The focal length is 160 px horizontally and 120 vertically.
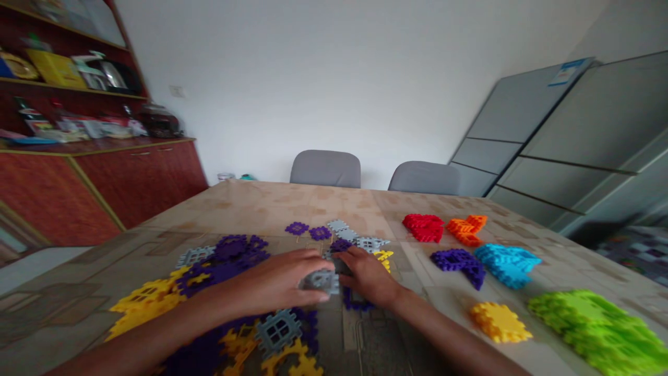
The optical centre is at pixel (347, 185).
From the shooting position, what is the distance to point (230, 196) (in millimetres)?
587

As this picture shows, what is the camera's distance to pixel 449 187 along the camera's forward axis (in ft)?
3.304

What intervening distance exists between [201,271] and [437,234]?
1.814 feet

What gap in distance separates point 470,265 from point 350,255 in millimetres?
294

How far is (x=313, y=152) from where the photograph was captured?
36.59 inches

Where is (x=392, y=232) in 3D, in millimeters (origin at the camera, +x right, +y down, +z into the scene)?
(135, 186, 488)

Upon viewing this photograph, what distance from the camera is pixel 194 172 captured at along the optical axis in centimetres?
148.9

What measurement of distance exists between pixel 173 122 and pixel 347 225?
1.721m

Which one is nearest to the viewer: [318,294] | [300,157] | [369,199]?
[318,294]

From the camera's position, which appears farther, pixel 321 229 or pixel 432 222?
pixel 432 222

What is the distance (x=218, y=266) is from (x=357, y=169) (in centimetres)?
81.5

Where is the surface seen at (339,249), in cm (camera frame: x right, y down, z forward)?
(-1.8, 19.4, 37.7)

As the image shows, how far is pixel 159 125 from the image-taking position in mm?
1202

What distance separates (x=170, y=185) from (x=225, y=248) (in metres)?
1.512

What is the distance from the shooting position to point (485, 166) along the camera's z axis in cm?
148.3

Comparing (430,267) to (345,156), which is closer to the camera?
(430,267)

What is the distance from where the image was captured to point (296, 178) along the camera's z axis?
38.26 inches

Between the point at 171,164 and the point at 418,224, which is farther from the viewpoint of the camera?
the point at 171,164

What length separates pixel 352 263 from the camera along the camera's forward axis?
293 millimetres

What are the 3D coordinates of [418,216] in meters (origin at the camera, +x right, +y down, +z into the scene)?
(0.228, 0.130, 0.522)

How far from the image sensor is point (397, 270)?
361 millimetres

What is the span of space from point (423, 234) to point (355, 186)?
0.599 metres

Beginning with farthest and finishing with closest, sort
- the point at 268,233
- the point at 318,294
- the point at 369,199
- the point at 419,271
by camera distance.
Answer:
the point at 369,199
the point at 268,233
the point at 419,271
the point at 318,294
